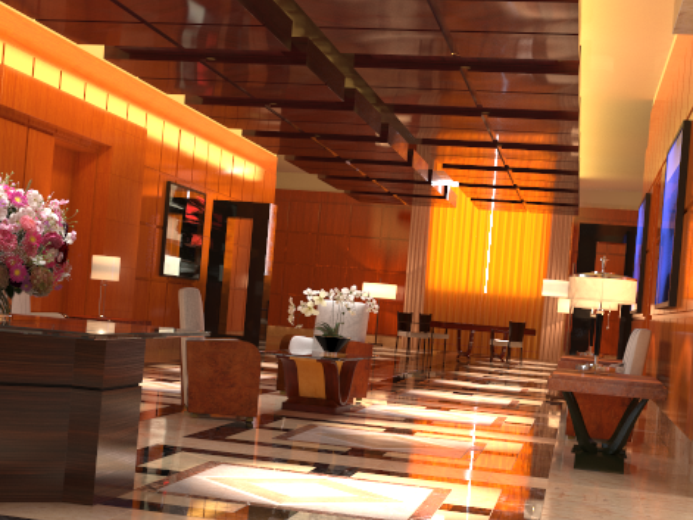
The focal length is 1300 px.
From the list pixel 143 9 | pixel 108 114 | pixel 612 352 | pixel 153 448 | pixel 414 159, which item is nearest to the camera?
pixel 153 448

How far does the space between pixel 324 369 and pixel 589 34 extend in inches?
238

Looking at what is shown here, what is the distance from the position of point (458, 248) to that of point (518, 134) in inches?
609

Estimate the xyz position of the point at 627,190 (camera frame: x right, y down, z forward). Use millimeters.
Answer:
(6618, -1629, 31714)

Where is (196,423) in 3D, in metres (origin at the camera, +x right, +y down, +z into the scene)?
(-1.07, 1.17, 9.22)

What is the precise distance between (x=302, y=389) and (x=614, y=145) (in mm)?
14167

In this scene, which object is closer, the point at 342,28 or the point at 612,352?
the point at 342,28

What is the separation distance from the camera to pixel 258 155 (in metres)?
25.2

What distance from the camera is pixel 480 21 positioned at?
1063 cm

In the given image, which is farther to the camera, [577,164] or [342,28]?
[577,164]

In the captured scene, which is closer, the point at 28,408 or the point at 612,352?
the point at 28,408

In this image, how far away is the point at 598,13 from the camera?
45.9ft

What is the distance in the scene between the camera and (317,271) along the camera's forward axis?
3308cm

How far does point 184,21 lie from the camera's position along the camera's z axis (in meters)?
11.4

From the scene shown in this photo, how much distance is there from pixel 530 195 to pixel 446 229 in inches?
297

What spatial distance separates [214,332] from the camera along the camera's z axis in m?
21.5

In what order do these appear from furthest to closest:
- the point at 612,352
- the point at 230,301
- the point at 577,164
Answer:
the point at 612,352, the point at 230,301, the point at 577,164

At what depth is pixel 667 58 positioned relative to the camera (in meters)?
16.0

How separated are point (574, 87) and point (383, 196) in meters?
14.6

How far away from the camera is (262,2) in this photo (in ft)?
36.9

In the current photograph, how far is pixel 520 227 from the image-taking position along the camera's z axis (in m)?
32.2

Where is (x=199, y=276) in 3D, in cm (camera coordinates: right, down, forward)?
(-245, 27, 2153)

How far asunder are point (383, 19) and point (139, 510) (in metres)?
6.30
